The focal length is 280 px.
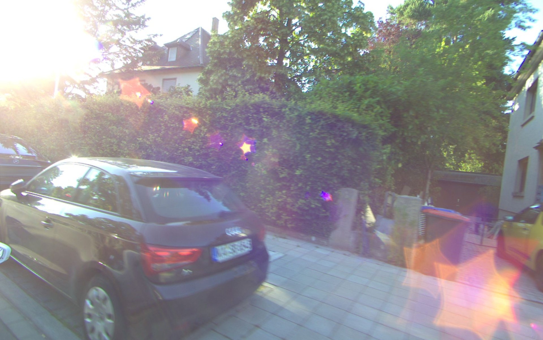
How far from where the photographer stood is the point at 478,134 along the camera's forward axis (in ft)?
24.1

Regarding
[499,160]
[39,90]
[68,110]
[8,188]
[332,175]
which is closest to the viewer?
[8,188]

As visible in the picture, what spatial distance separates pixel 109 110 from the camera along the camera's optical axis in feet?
30.5

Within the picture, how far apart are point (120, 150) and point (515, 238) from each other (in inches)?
422

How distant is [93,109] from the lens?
9.88m

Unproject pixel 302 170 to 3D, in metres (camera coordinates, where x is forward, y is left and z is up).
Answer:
(5.78, -0.62, 0.14)

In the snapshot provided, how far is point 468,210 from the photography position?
19.6 m

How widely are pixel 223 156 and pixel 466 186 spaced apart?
19.8m

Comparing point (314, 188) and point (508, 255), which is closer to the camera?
point (314, 188)

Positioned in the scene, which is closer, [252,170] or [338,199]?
[338,199]

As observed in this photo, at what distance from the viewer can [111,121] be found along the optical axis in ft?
30.1

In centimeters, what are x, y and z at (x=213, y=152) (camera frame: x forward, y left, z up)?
(700, 148, 60)

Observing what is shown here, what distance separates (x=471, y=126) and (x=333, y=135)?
14.9 feet

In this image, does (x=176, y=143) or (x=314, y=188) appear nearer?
(x=314, y=188)

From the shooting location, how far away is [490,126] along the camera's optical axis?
749 centimetres

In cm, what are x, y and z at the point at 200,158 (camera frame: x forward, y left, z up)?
(729, 189, 48)

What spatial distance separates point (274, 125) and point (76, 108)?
29.7 ft

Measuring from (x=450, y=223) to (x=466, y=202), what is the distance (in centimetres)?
1860

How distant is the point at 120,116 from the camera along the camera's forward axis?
8.90m

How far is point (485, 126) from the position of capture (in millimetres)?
7642

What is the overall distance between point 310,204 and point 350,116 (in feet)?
6.18

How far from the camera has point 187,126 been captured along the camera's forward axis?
7568mm

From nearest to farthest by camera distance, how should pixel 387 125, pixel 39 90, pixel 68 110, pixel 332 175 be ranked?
pixel 332 175 < pixel 387 125 < pixel 68 110 < pixel 39 90
